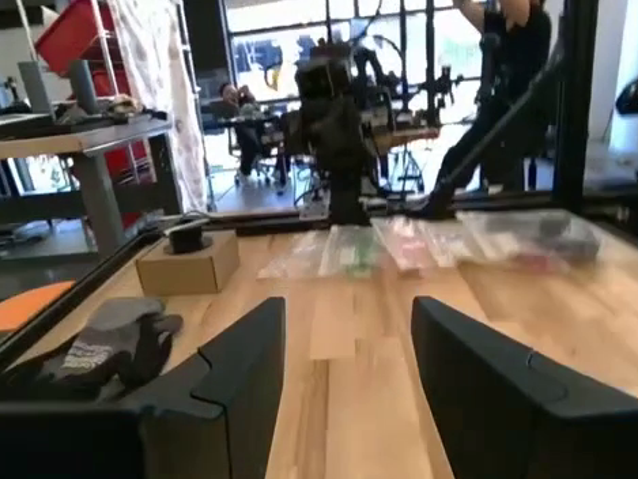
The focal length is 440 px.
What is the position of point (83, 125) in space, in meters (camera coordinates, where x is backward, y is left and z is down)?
(-1.414, 0.765, -0.369)

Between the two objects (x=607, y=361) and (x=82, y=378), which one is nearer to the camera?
(x=607, y=361)

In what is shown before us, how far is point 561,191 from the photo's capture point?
2.374ft

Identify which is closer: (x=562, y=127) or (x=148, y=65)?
(x=562, y=127)

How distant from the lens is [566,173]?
712 mm

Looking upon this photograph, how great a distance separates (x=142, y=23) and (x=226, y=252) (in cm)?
267.6

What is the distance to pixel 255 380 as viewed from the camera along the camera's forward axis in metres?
0.070

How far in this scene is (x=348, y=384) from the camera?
348mm

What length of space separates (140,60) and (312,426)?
287.5 cm

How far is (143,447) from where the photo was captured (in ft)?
0.111

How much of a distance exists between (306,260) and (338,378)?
0.250 metres

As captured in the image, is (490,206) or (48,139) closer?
(490,206)

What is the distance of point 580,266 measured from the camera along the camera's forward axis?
1.601 feet

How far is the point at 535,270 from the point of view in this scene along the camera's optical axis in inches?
19.23

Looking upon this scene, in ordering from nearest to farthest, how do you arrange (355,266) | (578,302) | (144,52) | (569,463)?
(569,463) < (578,302) < (355,266) < (144,52)

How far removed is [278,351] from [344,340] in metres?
0.324

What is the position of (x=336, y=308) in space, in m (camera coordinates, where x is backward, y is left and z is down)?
(-0.461, -0.018, 0.072)

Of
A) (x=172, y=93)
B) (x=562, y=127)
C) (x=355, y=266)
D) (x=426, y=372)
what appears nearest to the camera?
(x=426, y=372)

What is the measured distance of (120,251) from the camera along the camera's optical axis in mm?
693

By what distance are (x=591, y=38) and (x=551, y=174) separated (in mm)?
221

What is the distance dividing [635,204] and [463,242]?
1.179 ft

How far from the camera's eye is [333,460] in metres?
0.281

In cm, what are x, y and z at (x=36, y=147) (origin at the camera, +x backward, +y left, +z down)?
(-129.7, 84.7, -27.5)
